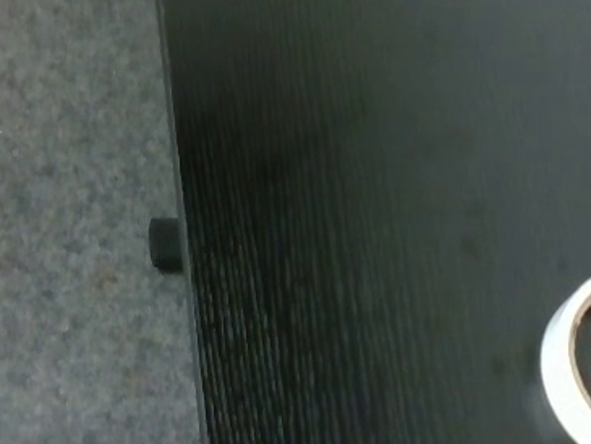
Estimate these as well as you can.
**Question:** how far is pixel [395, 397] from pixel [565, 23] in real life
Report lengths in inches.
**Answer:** Looks like 8.8 inches.

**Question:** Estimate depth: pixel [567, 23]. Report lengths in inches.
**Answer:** 19.9 inches, roughly.

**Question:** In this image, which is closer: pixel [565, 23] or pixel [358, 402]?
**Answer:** Pixel [358, 402] sits closer.

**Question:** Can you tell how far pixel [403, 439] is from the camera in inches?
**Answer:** 15.7 inches from the camera.

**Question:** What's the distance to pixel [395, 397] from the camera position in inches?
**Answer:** It's about 16.0 inches away.

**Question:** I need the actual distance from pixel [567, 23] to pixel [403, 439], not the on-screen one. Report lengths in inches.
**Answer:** Close to 9.4 inches.

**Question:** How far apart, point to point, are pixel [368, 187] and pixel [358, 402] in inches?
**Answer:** That's roughly 3.9 inches.

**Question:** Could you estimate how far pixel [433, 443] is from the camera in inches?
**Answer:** Around 15.8 inches.

